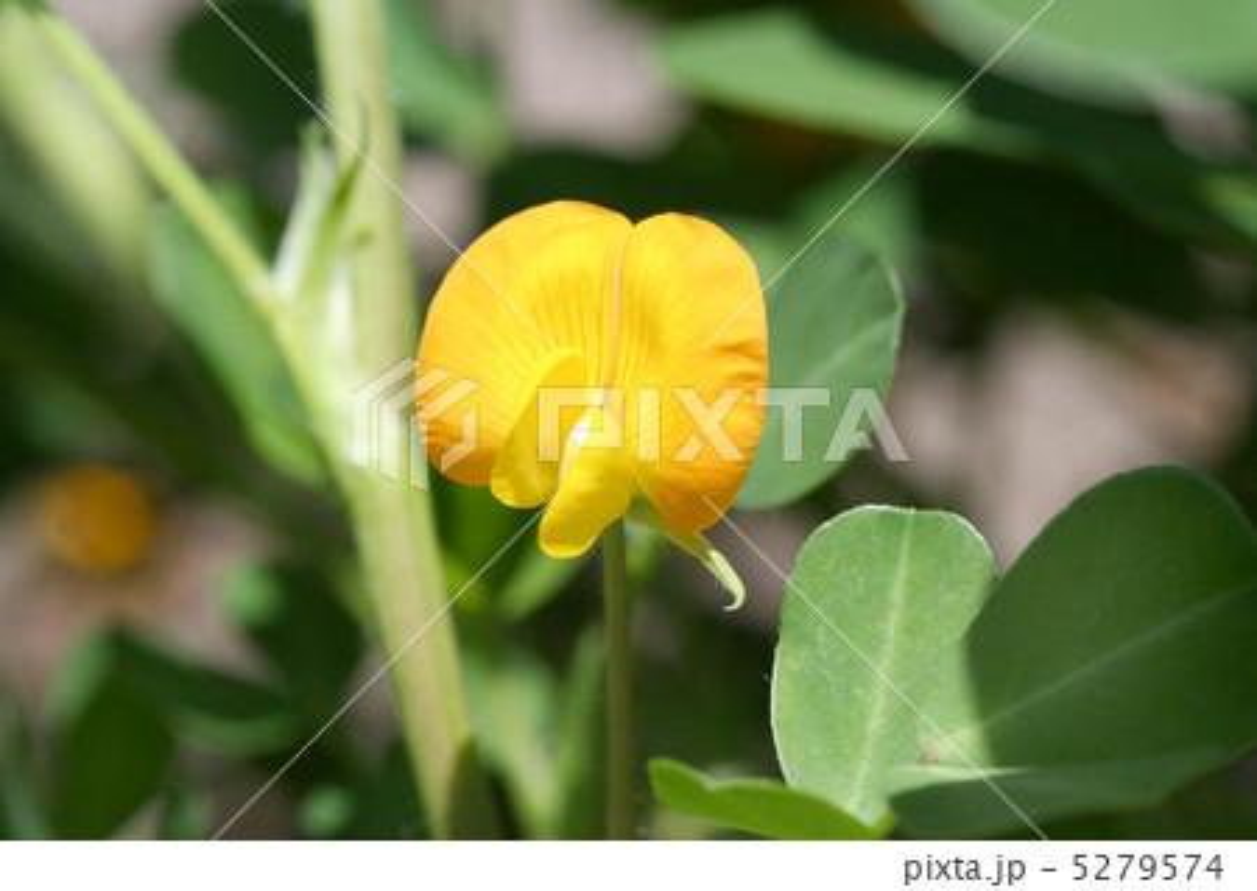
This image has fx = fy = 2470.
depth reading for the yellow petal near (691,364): 0.096 m
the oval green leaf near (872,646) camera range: 0.102 m
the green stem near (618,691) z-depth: 0.104 m
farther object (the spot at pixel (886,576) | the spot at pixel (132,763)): The spot at pixel (132,763)
